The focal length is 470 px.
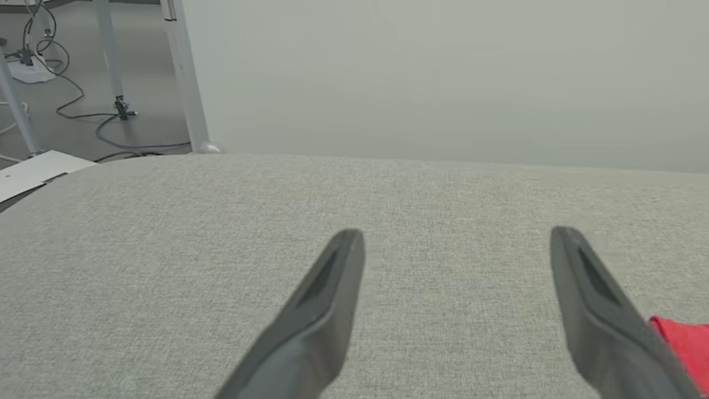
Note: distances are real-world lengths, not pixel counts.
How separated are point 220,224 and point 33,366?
131 mm

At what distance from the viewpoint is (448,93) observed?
1.844 ft

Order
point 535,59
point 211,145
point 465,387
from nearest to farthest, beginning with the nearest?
point 465,387 < point 535,59 < point 211,145

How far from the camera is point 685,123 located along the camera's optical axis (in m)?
0.555

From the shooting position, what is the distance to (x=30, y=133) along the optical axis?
4.118 ft

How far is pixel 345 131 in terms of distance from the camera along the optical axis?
1.953 ft

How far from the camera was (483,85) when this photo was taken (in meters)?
0.552

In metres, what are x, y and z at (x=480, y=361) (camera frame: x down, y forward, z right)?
(0.082, 0.227, 0.063)

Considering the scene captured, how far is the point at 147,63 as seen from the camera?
73.45 inches

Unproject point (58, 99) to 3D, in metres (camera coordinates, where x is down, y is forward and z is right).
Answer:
(-0.304, 1.582, -0.890)

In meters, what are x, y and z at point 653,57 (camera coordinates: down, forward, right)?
(-0.175, 0.518, 0.361)

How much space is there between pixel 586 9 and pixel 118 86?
1.357m

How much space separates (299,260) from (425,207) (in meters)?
0.104

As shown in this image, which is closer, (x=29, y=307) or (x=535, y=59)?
(x=29, y=307)

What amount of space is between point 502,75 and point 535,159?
0.124m

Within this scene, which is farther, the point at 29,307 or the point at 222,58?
the point at 222,58

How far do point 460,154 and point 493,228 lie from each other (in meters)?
0.293

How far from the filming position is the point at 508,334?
9.45 inches

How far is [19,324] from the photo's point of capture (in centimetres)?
27.7

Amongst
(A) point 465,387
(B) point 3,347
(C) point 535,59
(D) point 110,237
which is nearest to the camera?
(A) point 465,387

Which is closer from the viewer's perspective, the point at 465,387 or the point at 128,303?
the point at 465,387

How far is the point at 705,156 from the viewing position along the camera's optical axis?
57.5 centimetres
